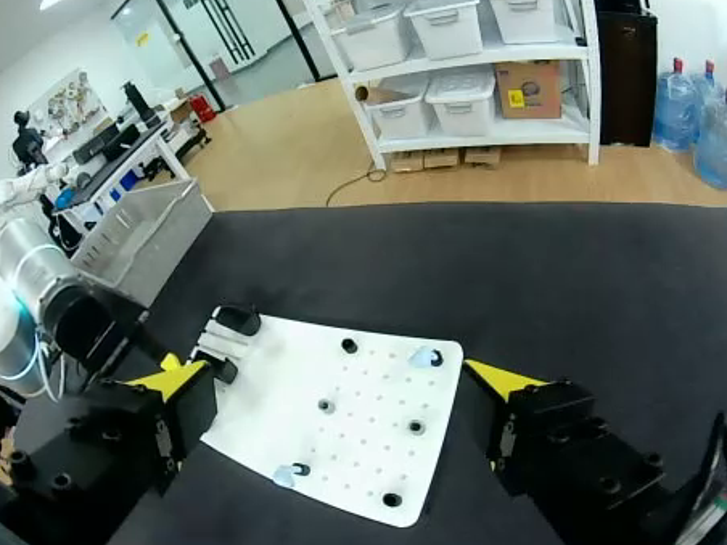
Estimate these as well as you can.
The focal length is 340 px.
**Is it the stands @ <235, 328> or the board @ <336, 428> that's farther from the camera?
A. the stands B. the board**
A

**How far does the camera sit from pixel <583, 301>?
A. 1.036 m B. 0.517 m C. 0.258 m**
C

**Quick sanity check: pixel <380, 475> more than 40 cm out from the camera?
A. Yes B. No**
B

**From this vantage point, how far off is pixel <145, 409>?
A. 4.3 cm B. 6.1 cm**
B

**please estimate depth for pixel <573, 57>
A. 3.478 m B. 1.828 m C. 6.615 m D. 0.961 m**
D

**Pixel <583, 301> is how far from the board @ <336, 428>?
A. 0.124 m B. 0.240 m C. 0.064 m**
B

